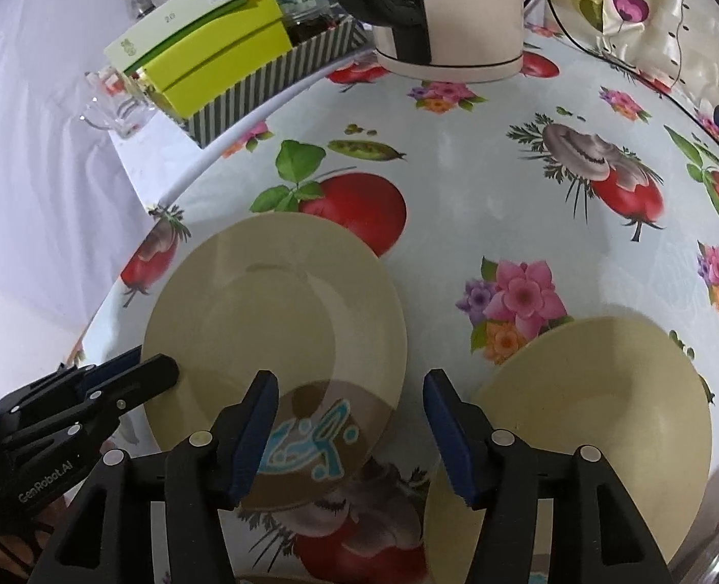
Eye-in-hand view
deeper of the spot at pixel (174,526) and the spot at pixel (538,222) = The spot at pixel (538,222)
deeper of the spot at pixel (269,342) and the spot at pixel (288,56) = The spot at pixel (288,56)
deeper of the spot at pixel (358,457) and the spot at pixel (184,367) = The spot at pixel (184,367)
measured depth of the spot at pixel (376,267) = 136 millimetres
